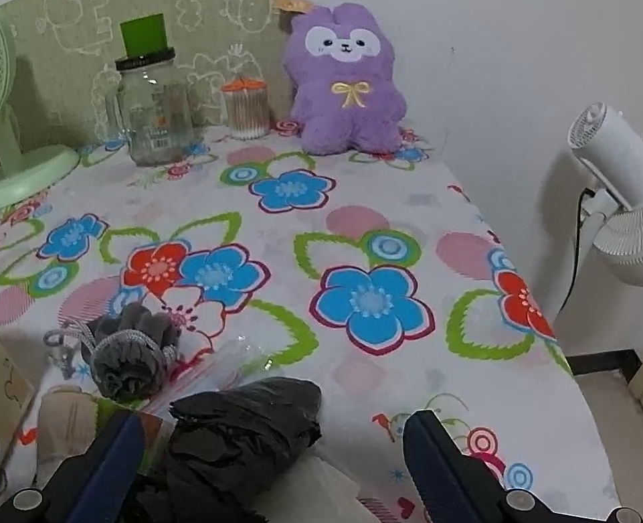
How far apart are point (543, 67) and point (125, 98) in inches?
24.31

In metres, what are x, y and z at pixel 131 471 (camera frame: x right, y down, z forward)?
(-0.050, 0.056, 0.092)

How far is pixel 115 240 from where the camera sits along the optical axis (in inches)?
13.24

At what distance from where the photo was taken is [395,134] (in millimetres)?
469

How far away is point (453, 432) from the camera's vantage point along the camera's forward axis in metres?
0.191

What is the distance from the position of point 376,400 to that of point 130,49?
0.442m

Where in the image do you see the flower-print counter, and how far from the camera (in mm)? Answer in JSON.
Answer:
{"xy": [344, 224], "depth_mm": 348}

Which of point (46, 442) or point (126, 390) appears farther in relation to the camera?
point (126, 390)

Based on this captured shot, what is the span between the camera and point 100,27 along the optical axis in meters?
0.471

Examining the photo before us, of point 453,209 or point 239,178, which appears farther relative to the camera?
point 239,178

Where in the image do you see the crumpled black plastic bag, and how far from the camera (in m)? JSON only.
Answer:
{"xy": [230, 472], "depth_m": 0.114}

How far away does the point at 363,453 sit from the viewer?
184 millimetres

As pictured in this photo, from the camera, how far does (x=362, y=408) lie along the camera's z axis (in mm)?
205

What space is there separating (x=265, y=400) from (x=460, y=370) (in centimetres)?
12.5

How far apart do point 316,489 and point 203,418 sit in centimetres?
4.8

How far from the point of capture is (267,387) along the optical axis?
17.0 centimetres

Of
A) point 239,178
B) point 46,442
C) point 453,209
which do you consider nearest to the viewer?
point 46,442

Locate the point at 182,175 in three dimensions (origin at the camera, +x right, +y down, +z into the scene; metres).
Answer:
(-0.153, -0.099, 0.440)

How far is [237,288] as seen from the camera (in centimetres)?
28.1
